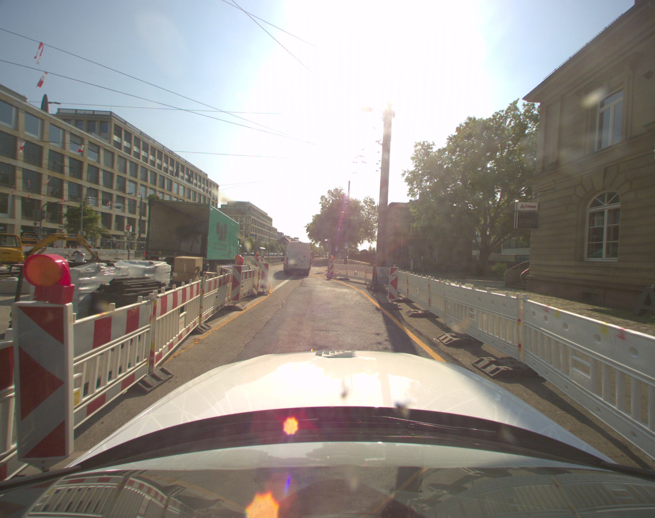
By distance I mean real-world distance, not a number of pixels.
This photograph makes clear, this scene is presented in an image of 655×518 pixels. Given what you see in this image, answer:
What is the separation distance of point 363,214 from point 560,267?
51624 mm

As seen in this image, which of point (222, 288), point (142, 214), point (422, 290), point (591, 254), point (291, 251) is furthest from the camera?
point (142, 214)

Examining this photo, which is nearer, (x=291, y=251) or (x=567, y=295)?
(x=567, y=295)

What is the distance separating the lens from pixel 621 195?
8870mm

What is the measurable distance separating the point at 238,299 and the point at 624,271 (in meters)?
13.2

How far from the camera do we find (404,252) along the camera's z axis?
3981 centimetres

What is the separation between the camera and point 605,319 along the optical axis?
713 cm

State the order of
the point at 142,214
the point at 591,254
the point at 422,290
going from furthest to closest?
the point at 142,214 > the point at 591,254 > the point at 422,290

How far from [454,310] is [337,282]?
9278mm

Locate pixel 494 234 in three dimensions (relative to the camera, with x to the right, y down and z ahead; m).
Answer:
(22.32, -3.16, 33.66)

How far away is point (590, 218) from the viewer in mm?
10295

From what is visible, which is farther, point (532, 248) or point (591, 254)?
point (532, 248)

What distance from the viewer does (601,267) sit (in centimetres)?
941

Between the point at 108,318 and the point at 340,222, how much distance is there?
53.6 meters

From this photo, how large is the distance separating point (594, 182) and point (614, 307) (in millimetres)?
4816

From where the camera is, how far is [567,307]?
861 centimetres

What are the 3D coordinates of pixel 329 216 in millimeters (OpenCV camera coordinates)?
(-532, -8958, 54781)

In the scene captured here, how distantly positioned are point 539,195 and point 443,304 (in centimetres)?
1103

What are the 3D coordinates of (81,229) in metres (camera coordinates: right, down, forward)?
(-34.16, -3.83, 33.42)

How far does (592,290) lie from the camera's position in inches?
379

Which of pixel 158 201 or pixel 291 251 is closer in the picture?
pixel 158 201

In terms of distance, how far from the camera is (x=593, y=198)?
10.1m

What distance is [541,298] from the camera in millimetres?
10497
